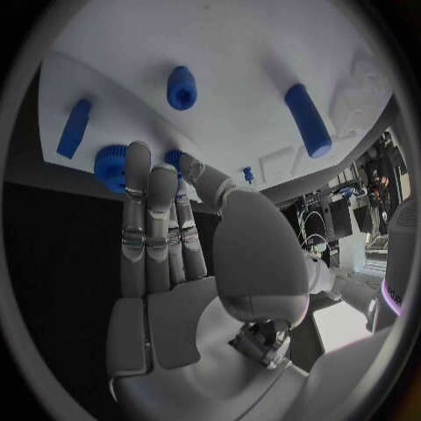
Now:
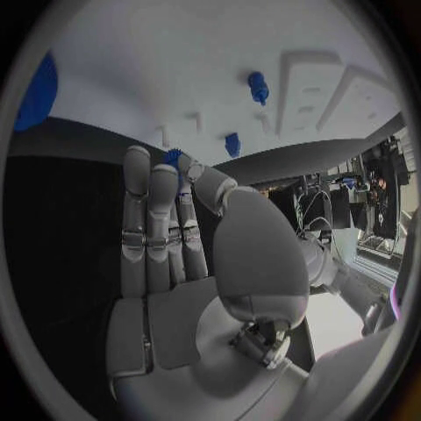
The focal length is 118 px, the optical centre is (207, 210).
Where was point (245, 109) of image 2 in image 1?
[242, 178]
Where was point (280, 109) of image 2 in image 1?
[263, 174]
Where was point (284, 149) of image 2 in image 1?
[273, 187]
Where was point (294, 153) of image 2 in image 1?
[282, 187]
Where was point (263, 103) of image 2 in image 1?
[250, 183]
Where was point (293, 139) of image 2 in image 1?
[277, 182]
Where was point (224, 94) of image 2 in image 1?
[230, 176]
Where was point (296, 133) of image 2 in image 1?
[278, 179]
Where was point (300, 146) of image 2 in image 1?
[285, 183]
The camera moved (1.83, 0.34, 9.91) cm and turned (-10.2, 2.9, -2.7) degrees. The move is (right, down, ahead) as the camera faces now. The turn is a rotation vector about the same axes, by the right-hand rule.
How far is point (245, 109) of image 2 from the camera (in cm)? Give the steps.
Same point in image 1: (242, 178)
Lens distortion: too large to triangulate
Estimated depth ≈ 10.2 cm
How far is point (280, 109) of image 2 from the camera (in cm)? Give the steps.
Same point in image 1: (263, 174)
Lens distortion: too large to triangulate
Estimated depth ≈ 9.7 cm
